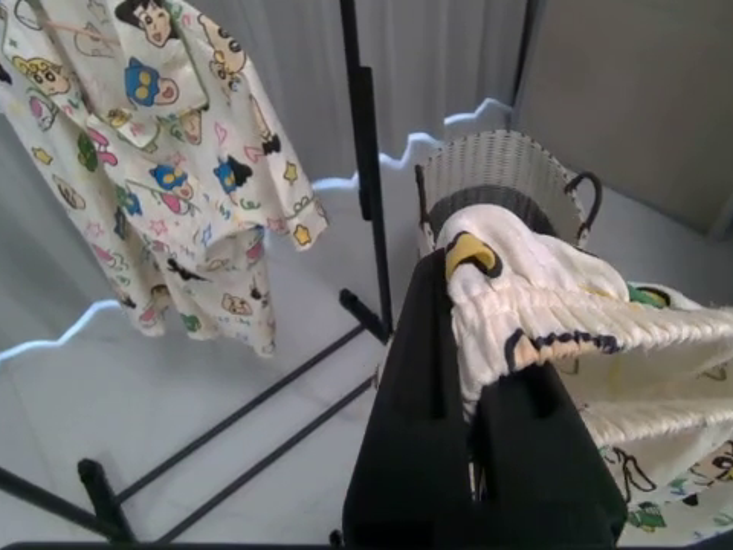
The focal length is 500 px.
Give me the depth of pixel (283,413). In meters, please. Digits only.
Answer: 1.18
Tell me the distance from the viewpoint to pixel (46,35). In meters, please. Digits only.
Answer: 0.51
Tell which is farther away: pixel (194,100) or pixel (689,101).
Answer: pixel (689,101)
